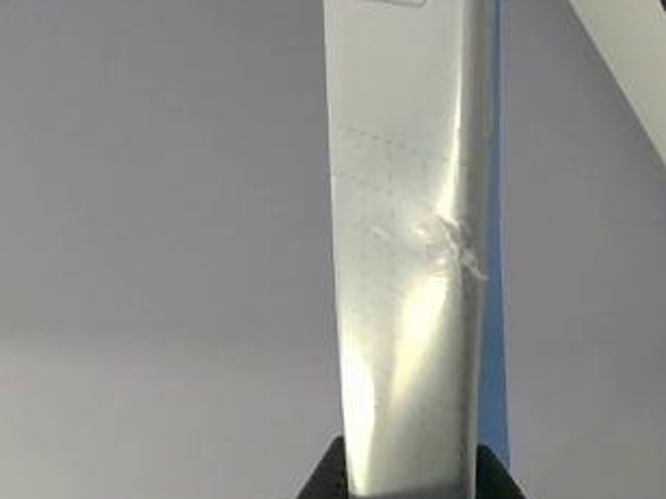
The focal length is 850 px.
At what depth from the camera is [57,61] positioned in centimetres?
96.4

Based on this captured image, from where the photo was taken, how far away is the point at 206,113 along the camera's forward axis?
0.939 metres

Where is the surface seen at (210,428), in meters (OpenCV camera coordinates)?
(-0.133, 0.199, 0.942)

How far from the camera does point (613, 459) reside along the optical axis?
876 millimetres

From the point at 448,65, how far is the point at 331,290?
837 mm

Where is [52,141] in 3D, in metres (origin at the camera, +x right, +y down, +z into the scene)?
(-0.299, -0.114, 0.965)

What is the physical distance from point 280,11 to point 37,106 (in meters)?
0.282

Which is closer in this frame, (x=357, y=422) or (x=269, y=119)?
(x=357, y=422)

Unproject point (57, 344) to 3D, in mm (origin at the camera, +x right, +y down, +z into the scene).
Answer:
(-303, 107, 968)

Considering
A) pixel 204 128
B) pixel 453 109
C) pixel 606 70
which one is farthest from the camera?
pixel 204 128

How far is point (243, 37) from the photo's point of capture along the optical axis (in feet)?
3.058

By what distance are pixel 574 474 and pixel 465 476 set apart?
851 millimetres

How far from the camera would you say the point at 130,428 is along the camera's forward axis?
0.956 meters

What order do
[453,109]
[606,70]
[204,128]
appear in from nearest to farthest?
1. [453,109]
2. [606,70]
3. [204,128]

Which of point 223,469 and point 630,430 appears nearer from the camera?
point 630,430

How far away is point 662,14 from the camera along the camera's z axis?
61.0cm

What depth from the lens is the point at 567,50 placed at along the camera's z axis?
2.884 ft

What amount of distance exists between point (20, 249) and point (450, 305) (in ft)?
3.116

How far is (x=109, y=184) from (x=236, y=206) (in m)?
0.142

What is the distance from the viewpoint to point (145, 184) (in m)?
0.951

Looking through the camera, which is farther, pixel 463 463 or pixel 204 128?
pixel 204 128

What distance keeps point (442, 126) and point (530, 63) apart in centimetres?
84.1

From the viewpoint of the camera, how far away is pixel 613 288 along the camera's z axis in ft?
2.867
